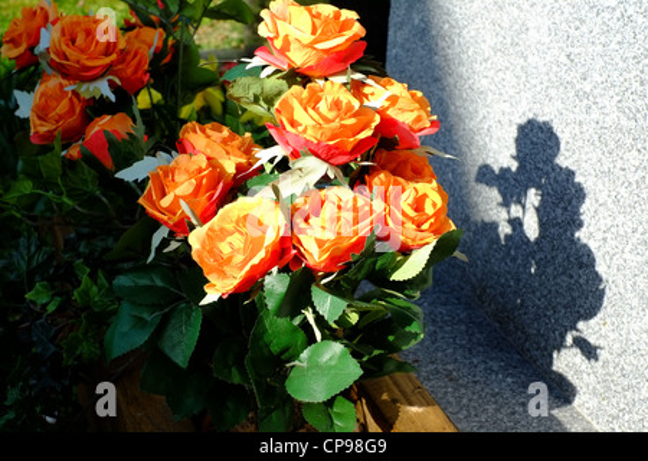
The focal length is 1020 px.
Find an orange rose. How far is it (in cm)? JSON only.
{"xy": [324, 123], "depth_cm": 74.5}
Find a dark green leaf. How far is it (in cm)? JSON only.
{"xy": [321, 372], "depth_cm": 78.5}
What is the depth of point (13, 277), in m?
0.99
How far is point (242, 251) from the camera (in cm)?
72.7
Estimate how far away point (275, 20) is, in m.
0.80
